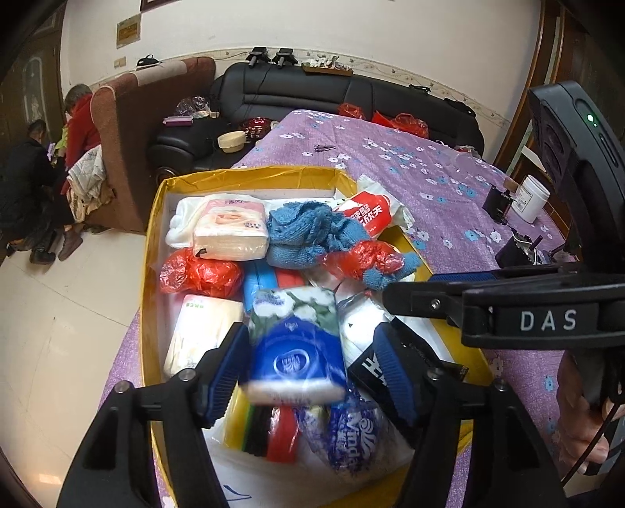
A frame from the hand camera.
The camera is separated from pixel 355,263 by 6.8 inches.
The camera is separated from the blurred blue tissue pack located at 297,348 by 4.8 inches.
The camera is separated from pixel 478,137 by 48.6 inches.
The camera is separated from pixel 118,297 by 36.2 inches.
The camera is separated from pixel 499,204 by 14.2 inches.
The camera is separated from pixel 361,86 by 45.4 inches.
